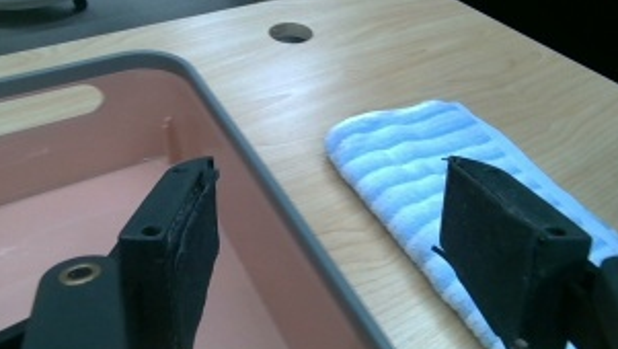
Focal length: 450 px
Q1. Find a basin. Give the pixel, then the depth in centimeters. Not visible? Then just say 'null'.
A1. 3,89, 24.9 centimetres

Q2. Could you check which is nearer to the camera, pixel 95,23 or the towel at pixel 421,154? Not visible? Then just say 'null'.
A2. towel at pixel 421,154

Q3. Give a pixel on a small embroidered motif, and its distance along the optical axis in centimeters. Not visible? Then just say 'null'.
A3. null

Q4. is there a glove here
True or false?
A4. False.

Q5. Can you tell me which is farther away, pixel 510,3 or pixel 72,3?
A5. pixel 72,3

